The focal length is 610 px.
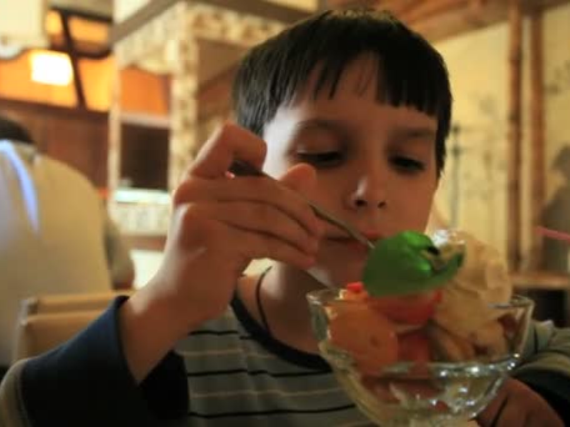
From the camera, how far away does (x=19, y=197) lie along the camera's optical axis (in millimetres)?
2041

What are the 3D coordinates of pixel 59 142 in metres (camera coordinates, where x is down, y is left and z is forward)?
(-0.78, 2.49, 6.69)

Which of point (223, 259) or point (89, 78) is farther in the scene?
point (89, 78)

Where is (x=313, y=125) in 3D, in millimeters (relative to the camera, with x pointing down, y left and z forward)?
(-105, -34, 724)

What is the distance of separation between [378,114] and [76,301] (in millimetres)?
694

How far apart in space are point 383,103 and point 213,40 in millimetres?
3832

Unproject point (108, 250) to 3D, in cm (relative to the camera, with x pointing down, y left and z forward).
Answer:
(15, 70, 241)

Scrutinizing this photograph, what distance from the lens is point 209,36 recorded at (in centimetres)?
428

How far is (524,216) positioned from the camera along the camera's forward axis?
10.7ft

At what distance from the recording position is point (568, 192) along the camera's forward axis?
3076mm

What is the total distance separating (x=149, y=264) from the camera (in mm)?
4383

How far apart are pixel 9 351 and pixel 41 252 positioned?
1.07 ft

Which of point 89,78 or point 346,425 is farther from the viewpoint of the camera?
point 89,78

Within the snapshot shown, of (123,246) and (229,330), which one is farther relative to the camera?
(123,246)

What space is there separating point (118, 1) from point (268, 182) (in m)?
5.14

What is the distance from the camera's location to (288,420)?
2.41ft

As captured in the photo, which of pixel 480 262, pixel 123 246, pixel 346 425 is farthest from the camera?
pixel 123 246

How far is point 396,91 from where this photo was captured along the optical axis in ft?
2.46

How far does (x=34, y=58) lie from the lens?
250 inches

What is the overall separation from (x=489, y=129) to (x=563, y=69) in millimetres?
496

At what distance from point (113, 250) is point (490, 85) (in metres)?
2.31

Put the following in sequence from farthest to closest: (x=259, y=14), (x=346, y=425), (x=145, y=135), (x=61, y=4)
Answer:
1. (x=61, y=4)
2. (x=145, y=135)
3. (x=259, y=14)
4. (x=346, y=425)

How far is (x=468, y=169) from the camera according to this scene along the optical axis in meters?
3.54
